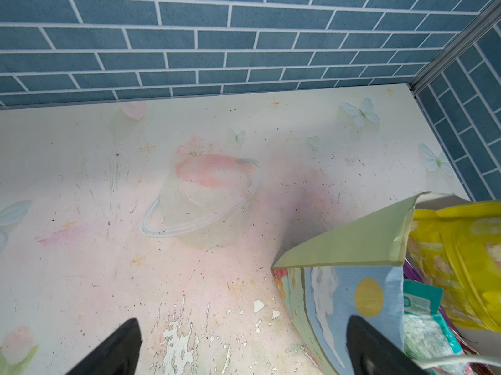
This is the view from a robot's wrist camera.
Operator: Compute the distance along the gripper's forward axis from the finger tips to the yellow packet near x=487, y=280. I need it in millimeters. Number only.
Robot: 76
Operator: sideways move needed to align with the yellow packet near x=487, y=280 (millimeters)? Number only. Use signs: + is right.
Robot: 220
